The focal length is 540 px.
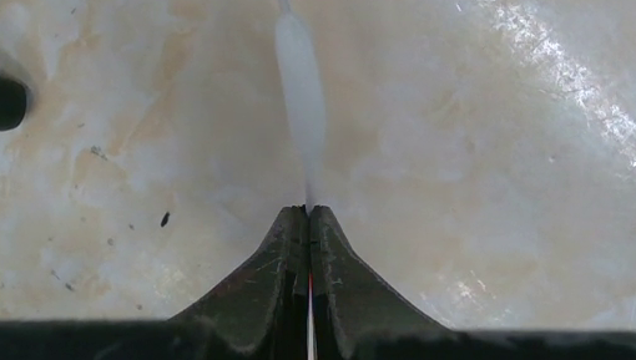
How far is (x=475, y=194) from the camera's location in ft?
0.555

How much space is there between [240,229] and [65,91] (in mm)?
75

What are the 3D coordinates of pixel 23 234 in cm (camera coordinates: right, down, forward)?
(-10.5, 1.9, 19.4)

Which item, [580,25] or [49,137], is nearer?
[580,25]

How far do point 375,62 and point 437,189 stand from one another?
0.044 metres

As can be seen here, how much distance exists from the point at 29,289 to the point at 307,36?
137mm

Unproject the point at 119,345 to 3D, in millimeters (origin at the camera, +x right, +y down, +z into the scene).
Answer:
(-12, 10, 34)

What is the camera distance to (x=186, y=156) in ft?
0.587

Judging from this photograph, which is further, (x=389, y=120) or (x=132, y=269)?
(x=132, y=269)

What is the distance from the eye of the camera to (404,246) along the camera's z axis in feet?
0.579

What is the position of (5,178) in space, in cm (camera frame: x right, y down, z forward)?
(-11.0, -0.1, 19.0)

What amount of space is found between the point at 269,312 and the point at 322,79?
10.1cm

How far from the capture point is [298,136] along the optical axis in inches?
6.77

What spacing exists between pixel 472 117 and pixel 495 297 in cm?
5.9

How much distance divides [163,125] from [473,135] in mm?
99

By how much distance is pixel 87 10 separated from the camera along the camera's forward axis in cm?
17.1

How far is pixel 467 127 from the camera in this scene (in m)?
0.164

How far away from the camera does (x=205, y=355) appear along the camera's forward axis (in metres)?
0.037

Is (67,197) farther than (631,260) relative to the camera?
Yes

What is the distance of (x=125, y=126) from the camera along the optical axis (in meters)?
0.179

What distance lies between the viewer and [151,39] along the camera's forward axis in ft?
0.559
